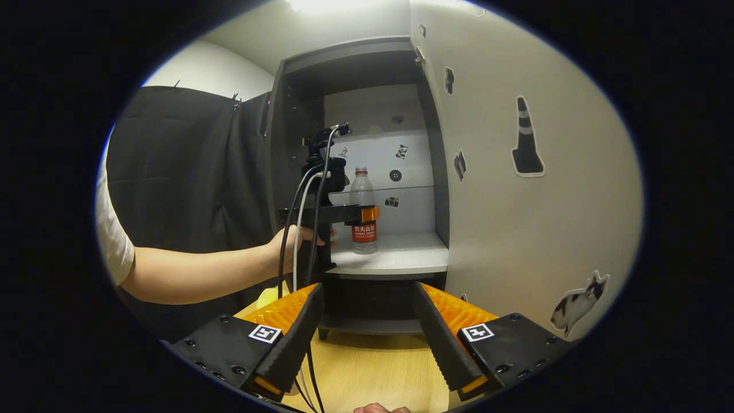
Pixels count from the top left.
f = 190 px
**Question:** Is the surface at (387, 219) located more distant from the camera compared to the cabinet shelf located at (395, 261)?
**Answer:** yes

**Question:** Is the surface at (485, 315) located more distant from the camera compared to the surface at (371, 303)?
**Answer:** no

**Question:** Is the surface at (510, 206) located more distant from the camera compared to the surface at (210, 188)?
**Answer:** no

